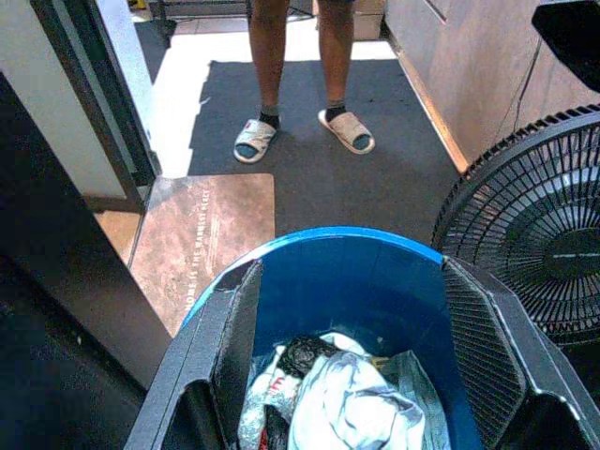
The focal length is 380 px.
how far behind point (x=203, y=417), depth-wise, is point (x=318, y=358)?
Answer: 42 centimetres
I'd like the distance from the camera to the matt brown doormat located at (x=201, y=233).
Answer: 105 centimetres
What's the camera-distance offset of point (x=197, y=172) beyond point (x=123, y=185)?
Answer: 16 centimetres
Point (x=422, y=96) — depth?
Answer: 151 centimetres
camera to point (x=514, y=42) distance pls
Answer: 95 centimetres
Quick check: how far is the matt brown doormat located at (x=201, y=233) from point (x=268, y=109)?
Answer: 49 centimetres
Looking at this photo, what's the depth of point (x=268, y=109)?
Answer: 127 centimetres
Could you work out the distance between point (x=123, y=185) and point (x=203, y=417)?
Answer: 110 centimetres
